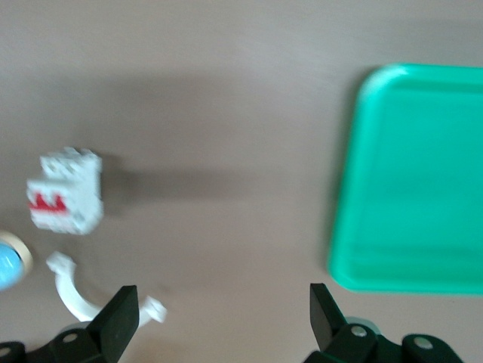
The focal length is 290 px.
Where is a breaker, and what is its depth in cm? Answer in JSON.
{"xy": [64, 197], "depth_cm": 28.9}
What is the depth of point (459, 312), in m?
0.414
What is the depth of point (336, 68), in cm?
29.8
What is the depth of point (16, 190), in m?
0.340
